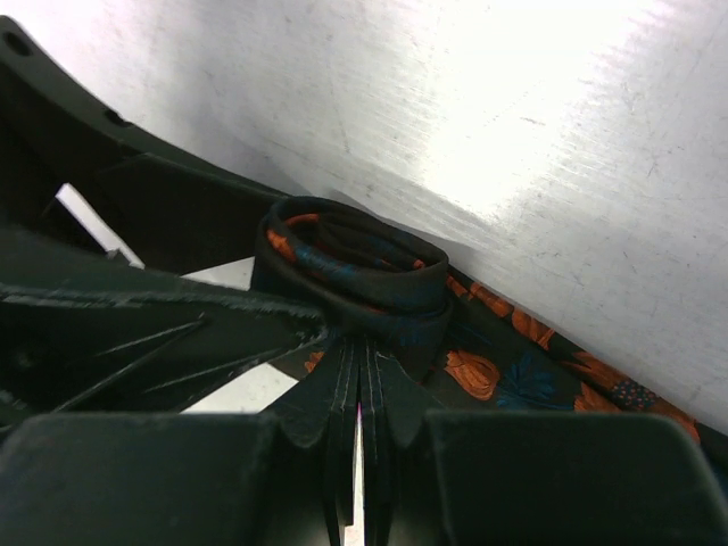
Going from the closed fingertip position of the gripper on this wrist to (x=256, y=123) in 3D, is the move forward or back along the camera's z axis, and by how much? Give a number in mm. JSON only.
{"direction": "forward", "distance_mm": 29}

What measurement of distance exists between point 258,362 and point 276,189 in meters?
0.079

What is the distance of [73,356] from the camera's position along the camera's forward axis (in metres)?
0.124

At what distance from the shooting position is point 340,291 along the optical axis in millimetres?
136

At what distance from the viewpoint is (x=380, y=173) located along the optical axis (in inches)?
6.17

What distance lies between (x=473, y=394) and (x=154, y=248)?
131mm

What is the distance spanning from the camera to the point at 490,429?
0.104 ft

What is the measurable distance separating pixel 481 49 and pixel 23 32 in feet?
0.469

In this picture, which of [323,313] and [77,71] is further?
[77,71]

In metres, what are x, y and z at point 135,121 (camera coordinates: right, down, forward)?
(-0.112, -0.075, 0.220)

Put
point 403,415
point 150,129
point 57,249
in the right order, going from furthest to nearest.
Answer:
1. point 150,129
2. point 57,249
3. point 403,415

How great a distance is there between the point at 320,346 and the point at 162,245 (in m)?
0.078

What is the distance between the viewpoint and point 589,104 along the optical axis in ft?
0.379

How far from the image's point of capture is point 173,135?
209 mm

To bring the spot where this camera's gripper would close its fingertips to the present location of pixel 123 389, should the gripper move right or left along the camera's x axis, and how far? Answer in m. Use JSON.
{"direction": "left", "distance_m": 0.068}

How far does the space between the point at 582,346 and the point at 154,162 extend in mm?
152

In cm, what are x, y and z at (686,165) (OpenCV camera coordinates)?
(8.0, -2.6, 10.9)

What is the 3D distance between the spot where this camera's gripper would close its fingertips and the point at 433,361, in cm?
3.2

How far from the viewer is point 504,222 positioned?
5.47 inches

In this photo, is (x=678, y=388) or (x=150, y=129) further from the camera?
(x=150, y=129)

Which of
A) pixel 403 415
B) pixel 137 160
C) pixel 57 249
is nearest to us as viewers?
pixel 403 415

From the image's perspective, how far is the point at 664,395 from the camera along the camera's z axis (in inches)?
5.16

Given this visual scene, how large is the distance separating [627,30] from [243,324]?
123 millimetres

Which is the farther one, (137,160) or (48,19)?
(48,19)

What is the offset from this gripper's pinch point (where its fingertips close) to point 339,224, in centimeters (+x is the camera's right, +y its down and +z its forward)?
(-0.5, -3.5, 0.7)

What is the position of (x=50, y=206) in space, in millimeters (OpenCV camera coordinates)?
(-107, -22, 153)

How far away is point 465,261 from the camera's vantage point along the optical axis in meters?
0.151
